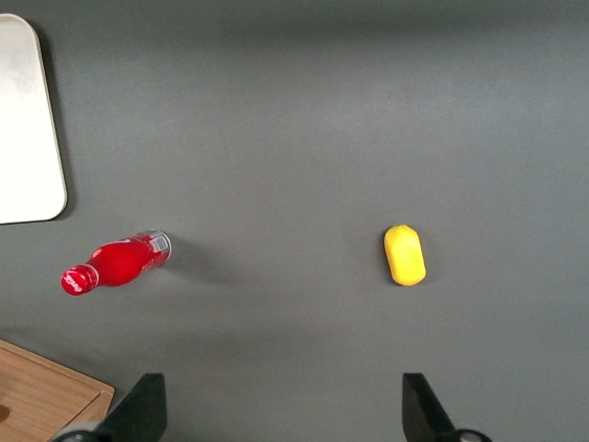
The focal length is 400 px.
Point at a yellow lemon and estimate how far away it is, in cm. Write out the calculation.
Pixel: (404, 254)
Endpoints: (398, 224), (411, 285)
Span in the image = sqrt((411 - 398)^2 + (285 - 224)^2) = 62 px
Real span ≈ 8.2 cm
Distance from the camera = focal length * real span / span in the image = 400 * 8.2 / 62 = 52.9 cm
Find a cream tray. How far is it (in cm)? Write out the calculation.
Pixel: (7, 117)
Endpoints: (16, 16), (16, 223)
Span in the image = 223 - 16 = 207 px
Real span ≈ 27.2 cm
Distance from the camera = focal length * real span / span in the image = 400 * 27.2 / 207 = 52.6 cm
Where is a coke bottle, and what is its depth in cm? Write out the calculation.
Pixel: (118, 263)
Endpoints: (109, 242), (122, 284)
Span in the image = sqrt((122 - 109)^2 + (284 - 242)^2) = 44 px
Real span ≈ 5.0 cm
Distance from the camera = focal length * real span / span in the image = 400 * 5.0 / 44 = 45.5 cm
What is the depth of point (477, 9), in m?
0.500
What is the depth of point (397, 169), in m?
0.537
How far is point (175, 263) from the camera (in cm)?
57.0
